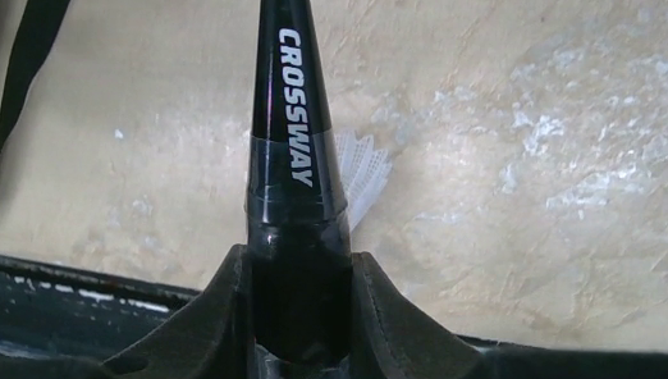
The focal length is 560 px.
**Question:** Looking at this photo, what's the depth of the spot at pixel <12, 165> in centimetres? Roughly is fine. Say it as you would aloud.
**Answer:** Thirty-four centimetres

**Question:** Looking at this photo, what's the depth of the spot at pixel <177, 258> in centimetres? Roughly is fine. Say it as you would aloud.
**Answer:** Thirty-four centimetres

**Question:** Looking at this photo, what's the depth of the spot at pixel <394, 167> in centimetres? Roughly is fine. Say it as you would aloud.
**Answer:** Twenty-eight centimetres

**Question:** Looking at this photo, what's the depth of the spot at pixel <650, 241> in centimetres? Roughly is fine. Say it as you would aloud.
**Answer:** Twenty-seven centimetres

**Question:** Looking at this photo, what's the depth of the spot at pixel <457, 173> in centimetres? Roughly is fine. Say it as you would aloud.
**Answer:** Twenty-eight centimetres

